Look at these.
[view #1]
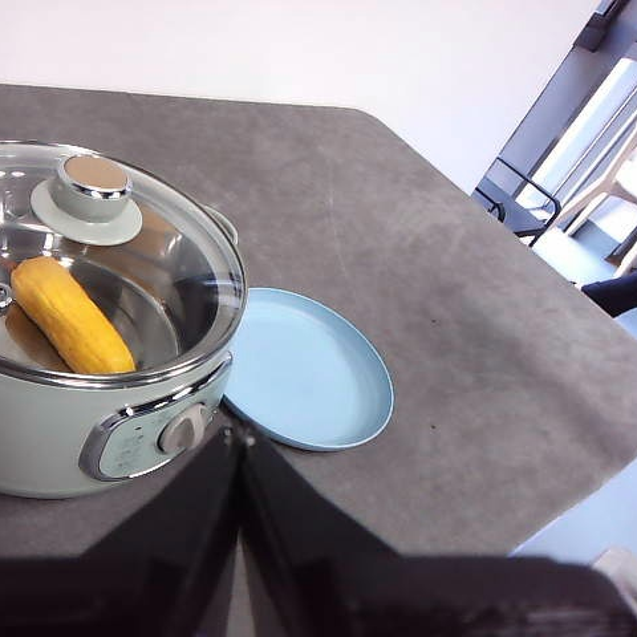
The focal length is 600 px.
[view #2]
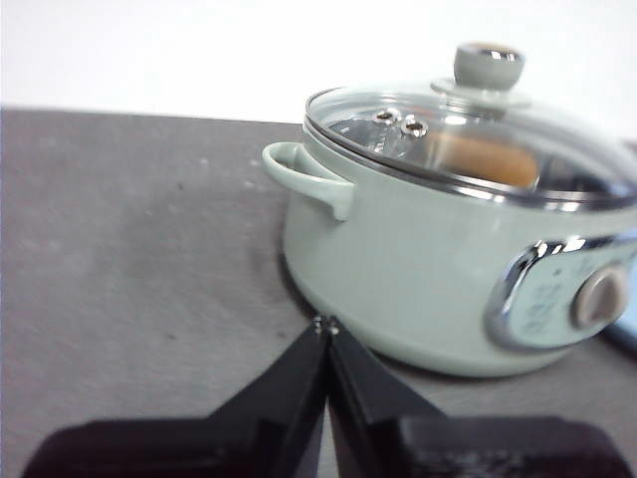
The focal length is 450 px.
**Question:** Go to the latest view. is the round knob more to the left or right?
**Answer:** Right.

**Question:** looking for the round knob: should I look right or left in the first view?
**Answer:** Left.

